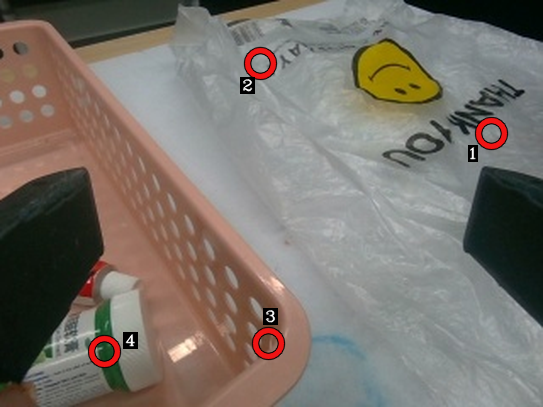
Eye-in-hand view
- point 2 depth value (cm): 39
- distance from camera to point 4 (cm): 14
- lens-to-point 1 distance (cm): 32
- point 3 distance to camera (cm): 12
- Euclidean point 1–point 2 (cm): 23
